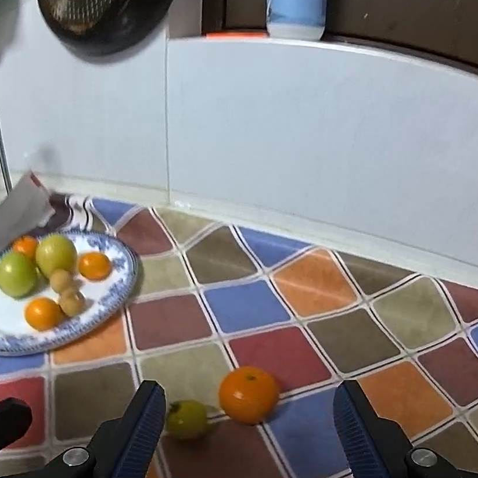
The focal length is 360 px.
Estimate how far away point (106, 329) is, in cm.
31.2
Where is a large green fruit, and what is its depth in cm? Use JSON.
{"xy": [55, 254], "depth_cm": 34.4}
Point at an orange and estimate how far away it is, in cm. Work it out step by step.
Position in the image: (248, 392)
Edges: (227, 414), (269, 373)
Apparent size = √((269 − 227)² + (414 − 373)²) = 59 px
Real size ≈ 4.1 cm
Depth = focal length × real size / apparent size = 360 × 4.1 / 59 = 25.0 cm
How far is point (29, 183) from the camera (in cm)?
43.2
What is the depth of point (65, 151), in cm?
45.6
